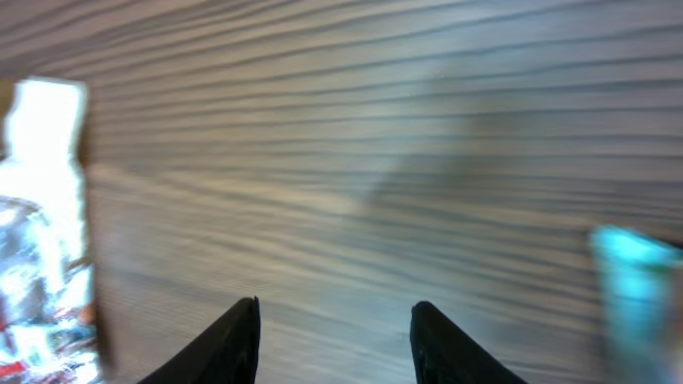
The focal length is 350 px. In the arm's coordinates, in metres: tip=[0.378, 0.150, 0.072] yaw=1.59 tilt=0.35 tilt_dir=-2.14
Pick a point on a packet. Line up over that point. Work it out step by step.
Packet: at (48, 348)
Where the gripper would land: (387, 226)
Offset right in the picture ≈ -0.227 m
Offset up in the picture ≈ -0.106 m
Picture right, in the arm's axes = (cos(yaw), sin(yaw)) = (cos(1.59), sin(1.59)) = (-0.019, 1.000)
Picture up, in the arm's axes = (-sin(yaw), cos(yaw)) = (-1.000, -0.019)
Move = offset right × picture right + offset up × picture up = -0.227 × (-0.019, 1.000) + (-0.106) × (-1.000, -0.019) = (0.110, -0.225) m
New position = tip + move = (0.378, 0.150) + (0.110, -0.225) = (0.488, -0.075) m
Distance to move = √(0.110² + (-0.225)²) = 0.250 m
Lined up to begin with (within 0.02 m)? 0.250 ≥ 0.02, so no
